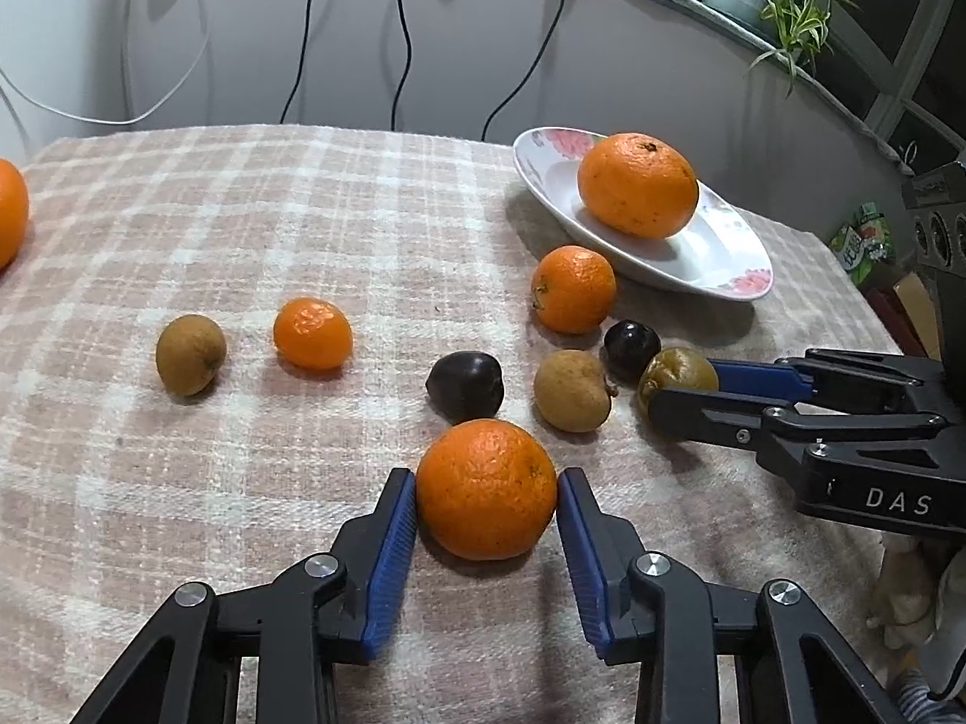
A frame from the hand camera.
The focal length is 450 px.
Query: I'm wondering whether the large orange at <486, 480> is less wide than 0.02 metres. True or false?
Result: false
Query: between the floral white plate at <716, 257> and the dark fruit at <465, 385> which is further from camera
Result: The farther one is the floral white plate.
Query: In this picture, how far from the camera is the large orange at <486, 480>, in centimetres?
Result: It's 10.2 centimetres away.
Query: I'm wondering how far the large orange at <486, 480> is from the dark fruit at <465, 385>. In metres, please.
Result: My estimate is 0.044 metres.
